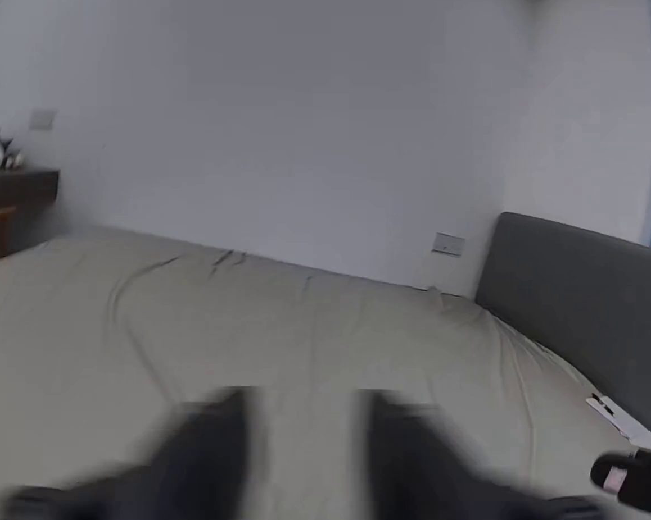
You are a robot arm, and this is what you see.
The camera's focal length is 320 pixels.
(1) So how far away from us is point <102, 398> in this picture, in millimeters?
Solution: 425mm.
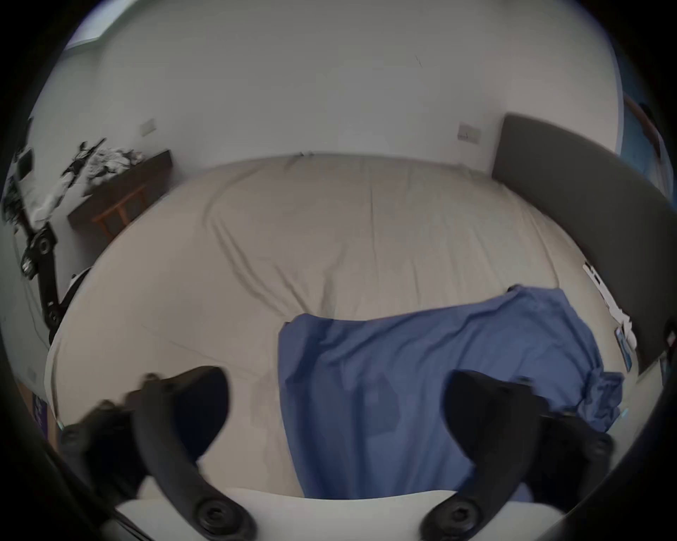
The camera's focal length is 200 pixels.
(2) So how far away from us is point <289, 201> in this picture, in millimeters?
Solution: 518mm.
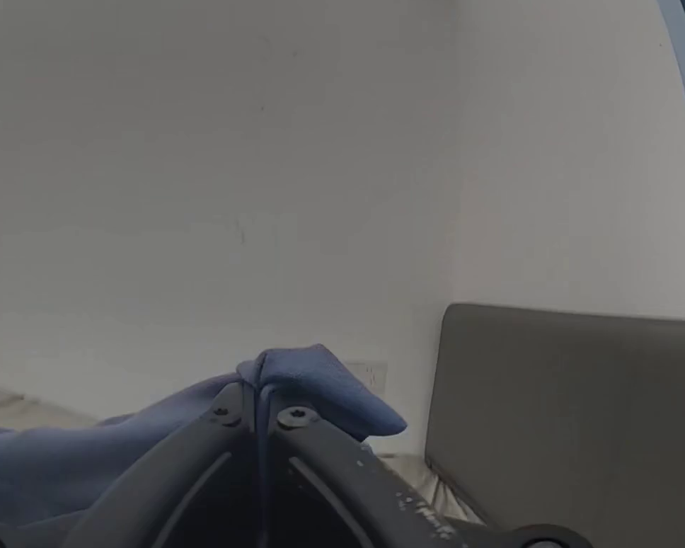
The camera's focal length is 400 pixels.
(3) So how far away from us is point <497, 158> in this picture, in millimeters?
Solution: 1056mm.
